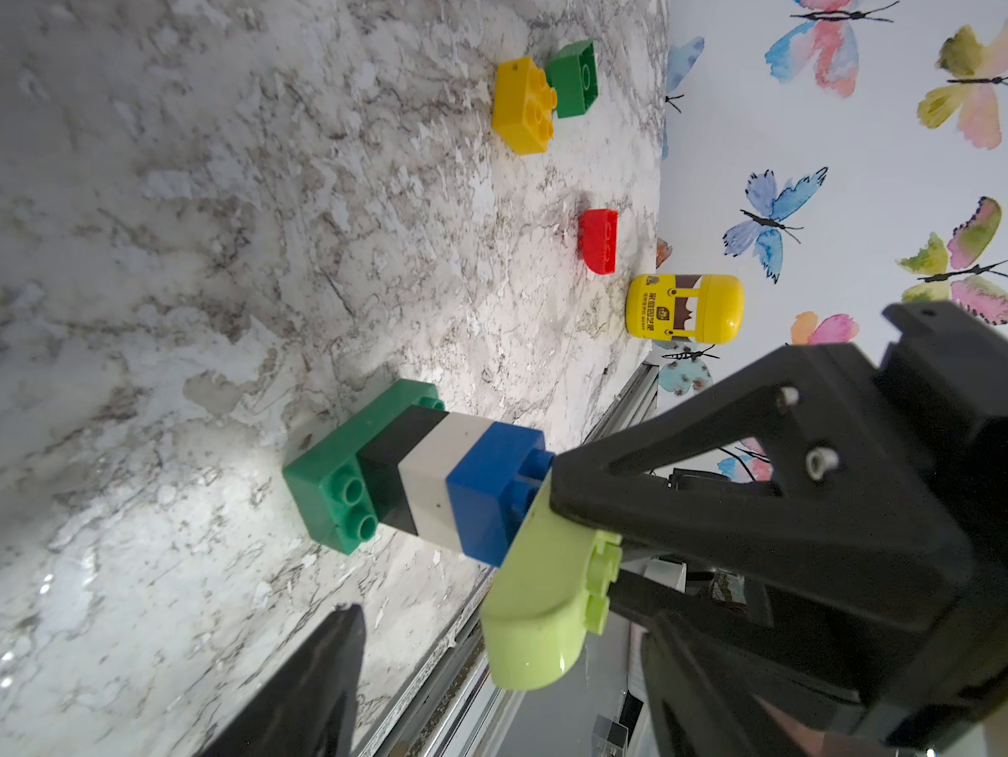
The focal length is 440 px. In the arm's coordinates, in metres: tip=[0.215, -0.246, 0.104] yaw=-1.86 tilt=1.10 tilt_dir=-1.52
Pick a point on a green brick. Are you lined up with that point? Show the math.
Green brick: at (570, 69)
Going straight down, the gripper lands at: (500, 627)
Error right in the picture ≈ 0.201 m
Error up in the picture ≈ 0.197 m
Picture right, in the arm's axes = (cos(yaw), sin(yaw)) = (cos(-1.86), sin(-1.86)) = (-0.285, -0.958)
Picture up, in the arm's axes = (-sin(yaw), cos(yaw)) = (0.958, -0.285)
Move = error right × picture right + error up × picture up = 0.201 × (-0.285, -0.958) + 0.197 × (0.958, -0.285) = (0.131, -0.249) m
New position = tip + move = (0.215, -0.246) + (0.131, -0.249) = (0.346, -0.495) m
Distance to move = √(0.131² + (-0.249)²) = 0.281 m
Lined up (within 0.02 m)? 0.281 ≥ 0.02, so no
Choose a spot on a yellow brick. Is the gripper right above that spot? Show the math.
Yellow brick: at (526, 99)
Going straight down, the gripper lands at: (500, 627)
Error right in the picture ≈ 0.144 m
Error up in the picture ≈ 0.162 m
Picture right, in the arm's axes = (cos(yaw), sin(yaw)) = (cos(-1.86), sin(-1.86)) = (-0.285, -0.958)
Picture up, in the arm's axes = (-sin(yaw), cos(yaw)) = (0.958, -0.285)
Move = error right × picture right + error up × picture up = 0.144 × (-0.285, -0.958) + 0.162 × (0.958, -0.285) = (0.114, -0.184) m
New position = tip + move = (0.215, -0.246) + (0.114, -0.184) = (0.329, -0.430) m
Distance to move = √(0.114² + (-0.184)²) = 0.216 m
Lined up (within 0.02 m)? 0.216 ≥ 0.02, so no
